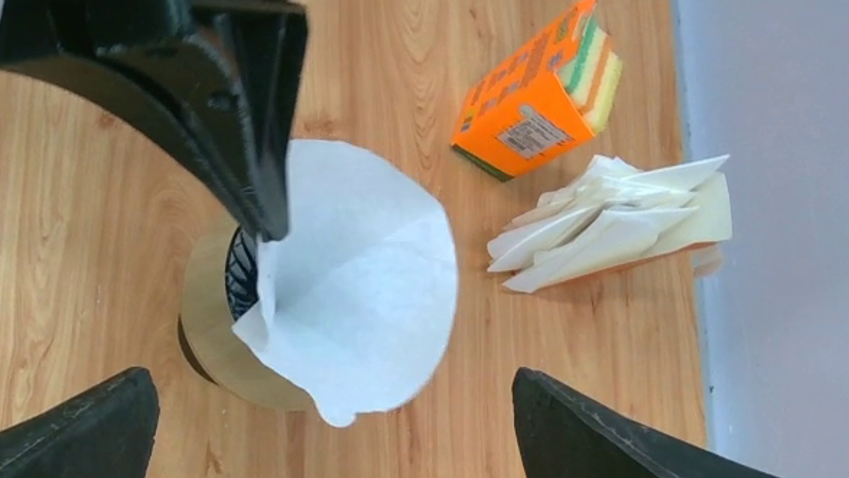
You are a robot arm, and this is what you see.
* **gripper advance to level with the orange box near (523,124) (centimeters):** 34.8
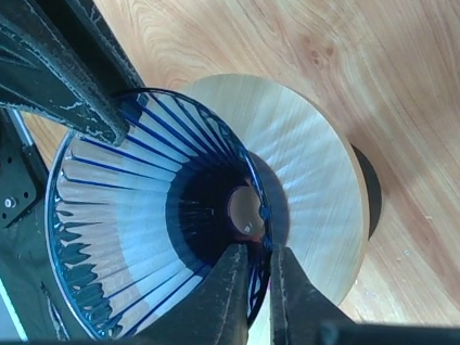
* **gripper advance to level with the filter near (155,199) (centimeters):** 4.7
